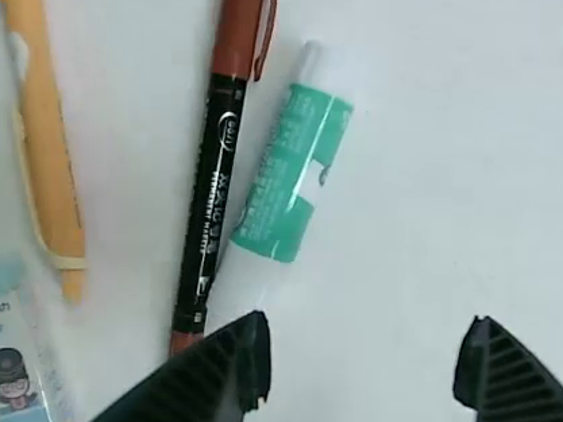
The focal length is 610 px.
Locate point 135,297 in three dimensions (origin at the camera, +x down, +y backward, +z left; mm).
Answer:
(30, -216, 51)

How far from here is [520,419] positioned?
96 millimetres

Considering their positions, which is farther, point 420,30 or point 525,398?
point 420,30

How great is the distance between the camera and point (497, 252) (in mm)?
215

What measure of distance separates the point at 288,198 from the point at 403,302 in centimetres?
5.9

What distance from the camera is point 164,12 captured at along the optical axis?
0.204 metres

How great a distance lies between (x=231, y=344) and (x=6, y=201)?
0.370ft

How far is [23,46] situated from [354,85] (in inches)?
4.08

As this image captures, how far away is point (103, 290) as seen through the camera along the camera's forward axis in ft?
0.699

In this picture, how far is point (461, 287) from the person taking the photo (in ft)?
0.711

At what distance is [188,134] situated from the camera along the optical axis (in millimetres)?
212

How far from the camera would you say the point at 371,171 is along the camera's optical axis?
0.697ft

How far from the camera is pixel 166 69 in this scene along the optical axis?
208 millimetres

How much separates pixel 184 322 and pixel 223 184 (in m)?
0.050

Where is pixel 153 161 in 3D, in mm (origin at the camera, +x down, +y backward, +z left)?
(-17, -213, 44)

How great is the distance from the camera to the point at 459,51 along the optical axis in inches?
8.20

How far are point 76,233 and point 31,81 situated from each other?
0.048 meters

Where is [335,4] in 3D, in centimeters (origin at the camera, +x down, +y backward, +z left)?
(-7.0, -20.9, -1.8)

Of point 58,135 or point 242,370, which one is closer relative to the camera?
point 242,370

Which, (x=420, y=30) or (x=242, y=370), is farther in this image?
(x=420, y=30)

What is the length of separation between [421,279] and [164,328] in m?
0.094
